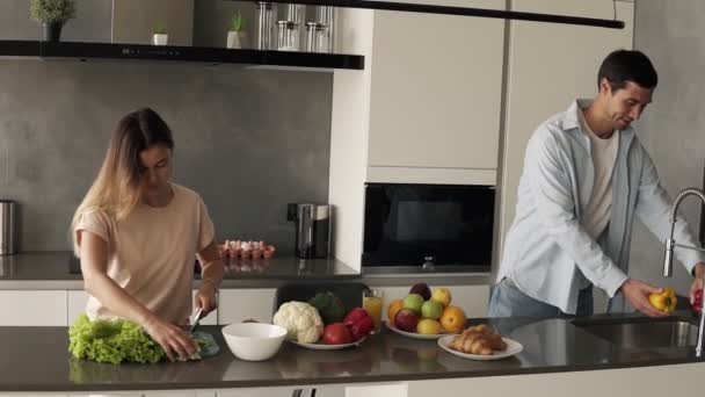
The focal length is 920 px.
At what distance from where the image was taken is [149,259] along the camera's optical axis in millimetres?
2717

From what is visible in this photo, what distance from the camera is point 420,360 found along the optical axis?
2.49 metres

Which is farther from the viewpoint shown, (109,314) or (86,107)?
(86,107)

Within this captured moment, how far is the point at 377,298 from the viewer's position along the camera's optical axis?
276 cm

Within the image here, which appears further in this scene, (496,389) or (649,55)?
(649,55)

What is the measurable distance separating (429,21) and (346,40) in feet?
1.53

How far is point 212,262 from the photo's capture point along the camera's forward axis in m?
3.01

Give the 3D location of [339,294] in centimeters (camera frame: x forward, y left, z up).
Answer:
(385, 6, -40)

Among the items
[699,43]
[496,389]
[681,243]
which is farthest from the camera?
[699,43]

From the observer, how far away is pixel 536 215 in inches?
126

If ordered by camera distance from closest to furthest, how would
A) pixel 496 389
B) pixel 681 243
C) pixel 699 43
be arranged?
1. pixel 496 389
2. pixel 681 243
3. pixel 699 43

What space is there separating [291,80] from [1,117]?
1.38 meters

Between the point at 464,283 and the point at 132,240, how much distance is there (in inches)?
77.1

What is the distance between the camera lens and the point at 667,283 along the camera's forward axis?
13.8ft

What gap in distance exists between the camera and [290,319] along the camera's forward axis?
8.29 ft

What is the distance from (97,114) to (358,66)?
1.30 m

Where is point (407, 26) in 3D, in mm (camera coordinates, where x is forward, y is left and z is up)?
(3967, -238, 743)

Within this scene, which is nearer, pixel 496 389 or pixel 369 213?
pixel 496 389

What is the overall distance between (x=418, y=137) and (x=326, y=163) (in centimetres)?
77

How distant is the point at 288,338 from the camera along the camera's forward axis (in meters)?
2.54

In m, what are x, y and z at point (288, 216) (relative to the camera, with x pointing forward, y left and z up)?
(4.57, 0.32, -0.09)

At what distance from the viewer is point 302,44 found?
166 inches

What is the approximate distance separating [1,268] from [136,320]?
5.56ft
